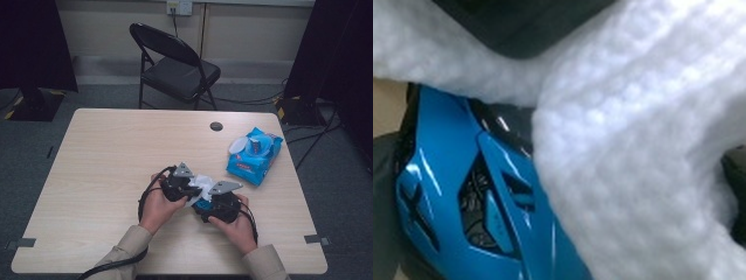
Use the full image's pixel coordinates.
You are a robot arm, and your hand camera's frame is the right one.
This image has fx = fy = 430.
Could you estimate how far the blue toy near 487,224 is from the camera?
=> Roughly 81 mm
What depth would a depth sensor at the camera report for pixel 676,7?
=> Roughly 71 mm
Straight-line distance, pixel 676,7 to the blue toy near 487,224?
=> Roughly 51 mm
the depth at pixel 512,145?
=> Roughly 86 mm
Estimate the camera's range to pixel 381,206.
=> Roughly 70 mm
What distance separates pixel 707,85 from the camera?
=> Roughly 68 mm
